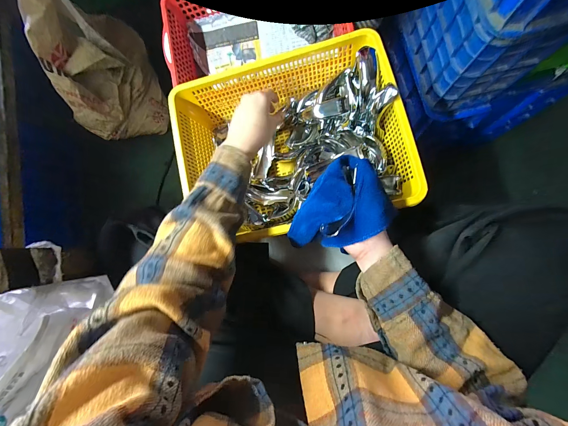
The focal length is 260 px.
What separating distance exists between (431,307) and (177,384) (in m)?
0.29

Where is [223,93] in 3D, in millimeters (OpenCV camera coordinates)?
(-118, -234, 506)

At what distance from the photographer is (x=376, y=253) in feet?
1.11

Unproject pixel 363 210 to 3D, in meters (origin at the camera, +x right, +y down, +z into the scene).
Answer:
(0.103, -0.003, 0.338)

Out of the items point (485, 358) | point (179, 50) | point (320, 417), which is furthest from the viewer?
point (179, 50)

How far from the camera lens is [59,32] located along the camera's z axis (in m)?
0.89

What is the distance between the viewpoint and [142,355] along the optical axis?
8.80 inches

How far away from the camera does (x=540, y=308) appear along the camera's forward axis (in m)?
0.36

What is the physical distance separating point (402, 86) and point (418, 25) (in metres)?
0.18

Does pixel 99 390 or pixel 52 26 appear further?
pixel 52 26

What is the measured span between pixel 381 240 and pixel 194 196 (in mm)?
251

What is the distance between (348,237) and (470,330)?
19.1cm

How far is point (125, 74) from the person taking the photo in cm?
102.7

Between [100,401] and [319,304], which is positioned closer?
[100,401]

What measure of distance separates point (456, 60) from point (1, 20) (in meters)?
1.50

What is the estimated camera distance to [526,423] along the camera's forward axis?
10.03 inches

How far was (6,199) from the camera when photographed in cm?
85.1

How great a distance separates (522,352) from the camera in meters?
0.36

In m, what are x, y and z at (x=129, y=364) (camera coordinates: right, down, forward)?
(-0.129, 0.126, 0.216)

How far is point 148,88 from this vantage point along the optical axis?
1081 millimetres

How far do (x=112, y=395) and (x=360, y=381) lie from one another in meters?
0.23

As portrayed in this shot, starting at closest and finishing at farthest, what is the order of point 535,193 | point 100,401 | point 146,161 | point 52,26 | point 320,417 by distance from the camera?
point 100,401, point 320,417, point 52,26, point 535,193, point 146,161
